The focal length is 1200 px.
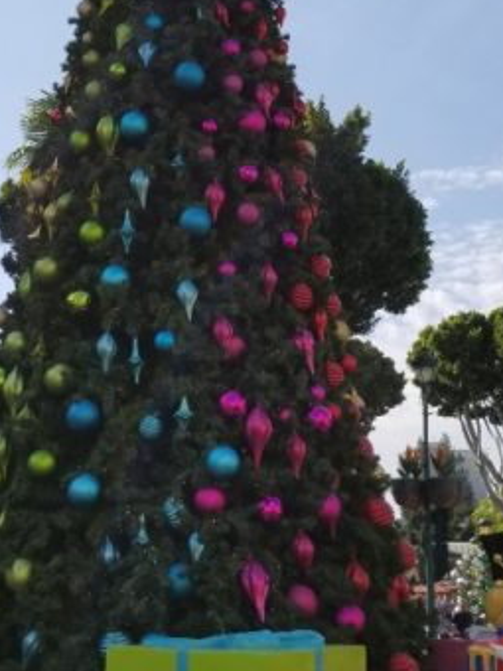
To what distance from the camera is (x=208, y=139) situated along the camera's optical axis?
806cm

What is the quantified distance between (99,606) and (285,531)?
1232 millimetres

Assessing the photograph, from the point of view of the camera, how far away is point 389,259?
21.9m

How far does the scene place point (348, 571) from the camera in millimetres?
7803

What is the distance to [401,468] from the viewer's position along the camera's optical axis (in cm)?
2377

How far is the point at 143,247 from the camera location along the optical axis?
8.07m

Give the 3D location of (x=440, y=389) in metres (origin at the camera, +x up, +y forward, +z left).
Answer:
(-1.71, 38.82, -6.03)

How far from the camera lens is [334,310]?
859cm

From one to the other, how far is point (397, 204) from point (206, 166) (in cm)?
1433

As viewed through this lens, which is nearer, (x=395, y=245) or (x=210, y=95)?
(x=210, y=95)

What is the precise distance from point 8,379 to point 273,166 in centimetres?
237

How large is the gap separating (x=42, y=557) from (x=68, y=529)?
25cm

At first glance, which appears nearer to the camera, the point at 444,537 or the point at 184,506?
the point at 184,506

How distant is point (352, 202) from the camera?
2134 cm

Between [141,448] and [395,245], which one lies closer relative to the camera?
[141,448]

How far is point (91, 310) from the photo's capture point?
8.05m

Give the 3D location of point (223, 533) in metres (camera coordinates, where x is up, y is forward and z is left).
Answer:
(-1.18, 7.25, 0.17)

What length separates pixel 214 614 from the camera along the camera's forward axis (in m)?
6.93

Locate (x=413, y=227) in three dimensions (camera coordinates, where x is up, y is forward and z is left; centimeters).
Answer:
(198, 2206, -295)

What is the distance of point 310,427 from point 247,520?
2.92 feet

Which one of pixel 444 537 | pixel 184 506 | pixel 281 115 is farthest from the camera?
pixel 444 537

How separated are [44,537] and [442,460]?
42.6ft

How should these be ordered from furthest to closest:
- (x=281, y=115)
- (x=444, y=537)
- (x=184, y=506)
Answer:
(x=444, y=537) → (x=281, y=115) → (x=184, y=506)
